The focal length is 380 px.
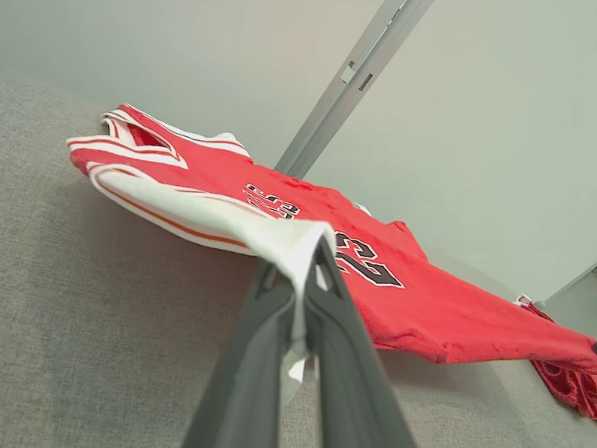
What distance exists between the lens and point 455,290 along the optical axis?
0.39 m

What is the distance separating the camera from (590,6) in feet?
2.31

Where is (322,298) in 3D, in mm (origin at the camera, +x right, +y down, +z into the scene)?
(5, 16, 80)

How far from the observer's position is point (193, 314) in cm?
23.6

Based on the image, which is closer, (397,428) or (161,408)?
(397,428)

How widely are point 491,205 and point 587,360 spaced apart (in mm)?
712

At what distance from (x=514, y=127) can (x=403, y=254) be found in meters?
0.61

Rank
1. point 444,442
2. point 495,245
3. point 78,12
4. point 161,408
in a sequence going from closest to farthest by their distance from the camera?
point 161,408 → point 444,442 → point 78,12 → point 495,245

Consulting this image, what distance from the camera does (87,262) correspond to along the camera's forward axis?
0.717ft

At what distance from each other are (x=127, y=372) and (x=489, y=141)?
881 millimetres

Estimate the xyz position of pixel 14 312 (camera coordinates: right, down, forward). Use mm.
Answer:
(-139, 43, 176)

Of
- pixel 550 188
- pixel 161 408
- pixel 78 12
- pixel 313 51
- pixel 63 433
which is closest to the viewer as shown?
pixel 63 433

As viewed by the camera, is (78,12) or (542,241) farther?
(542,241)

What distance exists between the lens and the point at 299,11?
0.61 meters

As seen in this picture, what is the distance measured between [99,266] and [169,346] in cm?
6.5

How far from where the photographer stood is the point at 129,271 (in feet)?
0.76

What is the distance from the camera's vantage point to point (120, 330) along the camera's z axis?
7.90 inches

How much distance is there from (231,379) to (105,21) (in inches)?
26.37

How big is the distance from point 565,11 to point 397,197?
1.547 ft

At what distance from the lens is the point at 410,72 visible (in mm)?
722

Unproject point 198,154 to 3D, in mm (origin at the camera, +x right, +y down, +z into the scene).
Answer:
(-104, -73, 390)

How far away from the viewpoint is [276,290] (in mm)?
83

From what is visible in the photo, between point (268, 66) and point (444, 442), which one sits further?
point (268, 66)
